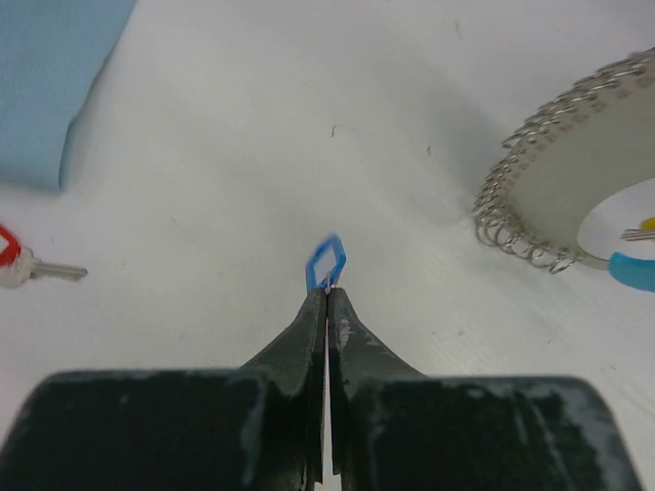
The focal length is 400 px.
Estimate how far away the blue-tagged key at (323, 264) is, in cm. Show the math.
Physical size ≈ 2.1 cm
Edges: (310, 258), (341, 272)
Size in pixels = √((341 - 310)² + (272 - 258)²) = 34 px
Distance = focal length · physical size / size in pixels = 400 · 2.1 / 34 = 24.7 cm
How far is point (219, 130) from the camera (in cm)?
26.7
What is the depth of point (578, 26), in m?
0.32
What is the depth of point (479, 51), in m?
0.31
